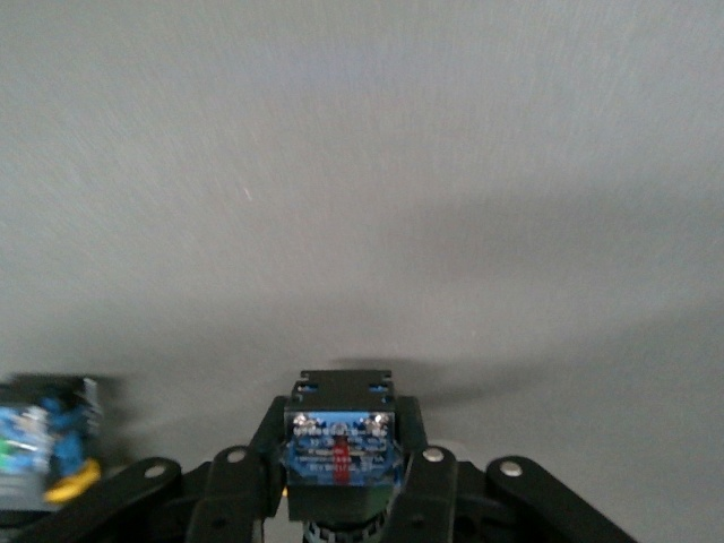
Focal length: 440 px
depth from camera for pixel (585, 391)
around 17.1 cm

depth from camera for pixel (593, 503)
around 18.0 cm

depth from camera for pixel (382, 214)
around 16.1 cm

